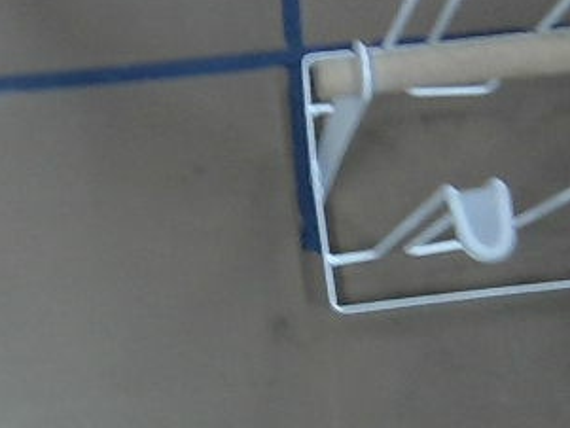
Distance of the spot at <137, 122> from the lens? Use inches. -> About 19.0 inches.
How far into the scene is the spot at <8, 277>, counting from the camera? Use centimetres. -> About 46.7 centimetres.
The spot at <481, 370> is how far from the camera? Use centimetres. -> About 45.4 centimetres.
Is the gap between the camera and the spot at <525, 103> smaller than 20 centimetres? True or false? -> False.
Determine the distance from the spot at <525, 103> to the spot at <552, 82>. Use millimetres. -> About 17 millimetres.
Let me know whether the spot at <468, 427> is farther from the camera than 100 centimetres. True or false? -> False.
